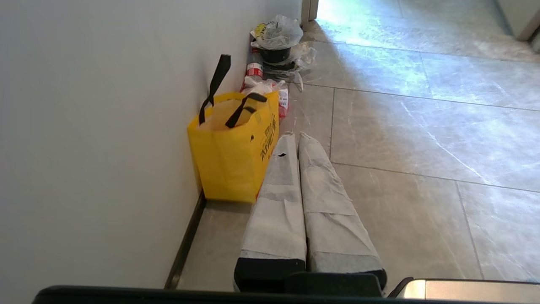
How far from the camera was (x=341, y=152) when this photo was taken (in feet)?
3.182

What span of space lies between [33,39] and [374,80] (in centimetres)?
120.8

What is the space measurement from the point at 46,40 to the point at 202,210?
0.608m

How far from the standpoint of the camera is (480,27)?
60.19 inches

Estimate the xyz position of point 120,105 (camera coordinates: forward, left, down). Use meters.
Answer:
(0.419, 0.228, -0.078)

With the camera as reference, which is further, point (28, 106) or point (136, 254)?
point (136, 254)

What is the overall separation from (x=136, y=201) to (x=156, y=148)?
10.7 centimetres

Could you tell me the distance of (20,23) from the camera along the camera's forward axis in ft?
0.872

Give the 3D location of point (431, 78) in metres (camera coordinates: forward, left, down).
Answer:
(1.236, -0.743, -0.354)

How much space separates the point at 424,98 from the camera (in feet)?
3.768

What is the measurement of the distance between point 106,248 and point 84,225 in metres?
0.073

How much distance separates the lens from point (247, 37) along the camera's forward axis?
1077 millimetres

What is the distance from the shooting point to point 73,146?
34.4cm

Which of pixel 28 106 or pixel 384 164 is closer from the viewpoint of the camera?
pixel 28 106

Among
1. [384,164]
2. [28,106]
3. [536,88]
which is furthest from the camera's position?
[536,88]

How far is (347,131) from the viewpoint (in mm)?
1035

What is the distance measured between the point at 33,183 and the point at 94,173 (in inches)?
3.51

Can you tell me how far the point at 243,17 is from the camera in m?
0.985

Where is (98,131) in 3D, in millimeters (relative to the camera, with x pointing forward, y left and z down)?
(384, 239, -35)

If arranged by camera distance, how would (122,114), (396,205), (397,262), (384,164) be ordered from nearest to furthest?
(122,114)
(397,262)
(396,205)
(384,164)

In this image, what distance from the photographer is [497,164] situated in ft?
3.052

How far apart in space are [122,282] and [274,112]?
566 mm

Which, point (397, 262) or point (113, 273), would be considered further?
point (397, 262)
